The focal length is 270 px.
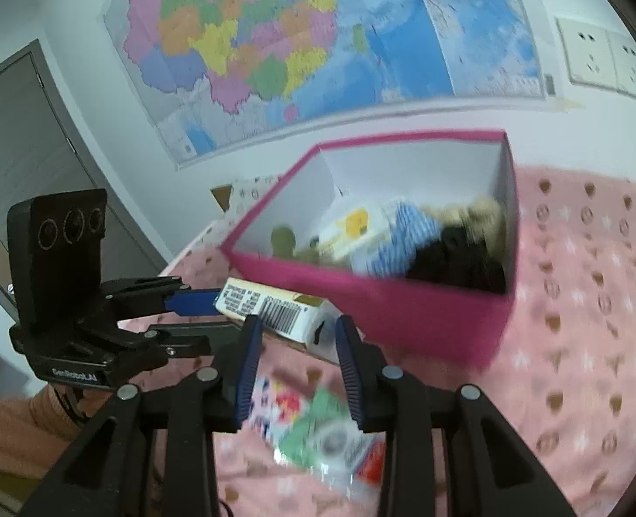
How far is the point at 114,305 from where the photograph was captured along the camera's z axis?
5.81 inches

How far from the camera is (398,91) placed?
30.8cm

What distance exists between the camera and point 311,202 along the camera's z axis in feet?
1.36

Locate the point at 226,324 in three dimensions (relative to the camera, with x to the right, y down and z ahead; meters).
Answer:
(-0.046, 0.034, 0.128)

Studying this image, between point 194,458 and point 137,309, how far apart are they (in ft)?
0.51

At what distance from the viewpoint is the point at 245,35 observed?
327 millimetres

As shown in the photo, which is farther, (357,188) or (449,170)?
(357,188)

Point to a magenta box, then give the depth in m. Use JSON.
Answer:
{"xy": [395, 313], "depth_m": 0.193}

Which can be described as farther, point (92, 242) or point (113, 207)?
point (113, 207)

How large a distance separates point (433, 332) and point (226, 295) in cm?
14.9

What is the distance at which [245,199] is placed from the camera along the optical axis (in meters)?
0.58

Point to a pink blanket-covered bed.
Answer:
(569, 331)

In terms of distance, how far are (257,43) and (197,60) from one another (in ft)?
0.56

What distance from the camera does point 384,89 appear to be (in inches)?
12.44

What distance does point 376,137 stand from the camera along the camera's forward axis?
343 mm

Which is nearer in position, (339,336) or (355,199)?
(339,336)

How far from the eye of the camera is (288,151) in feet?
1.60

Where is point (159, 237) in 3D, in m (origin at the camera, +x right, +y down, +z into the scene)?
(-0.909, -0.122, 1.355)

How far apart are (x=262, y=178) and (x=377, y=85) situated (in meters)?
0.32
